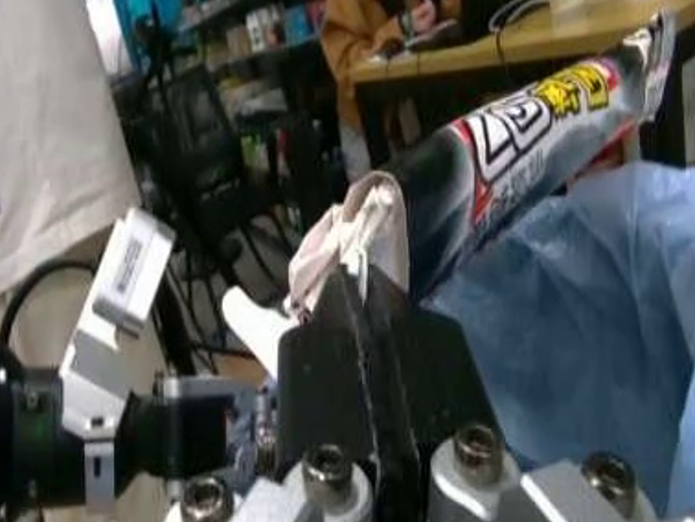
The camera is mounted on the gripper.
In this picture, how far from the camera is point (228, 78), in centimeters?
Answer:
351.4 cm
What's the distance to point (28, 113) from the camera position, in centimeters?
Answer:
63.7 cm
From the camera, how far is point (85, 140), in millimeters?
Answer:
664 mm
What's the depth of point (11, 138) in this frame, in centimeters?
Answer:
63.4 cm
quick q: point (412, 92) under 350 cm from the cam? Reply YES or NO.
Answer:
YES
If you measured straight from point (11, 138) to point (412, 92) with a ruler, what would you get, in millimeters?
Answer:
1117 mm
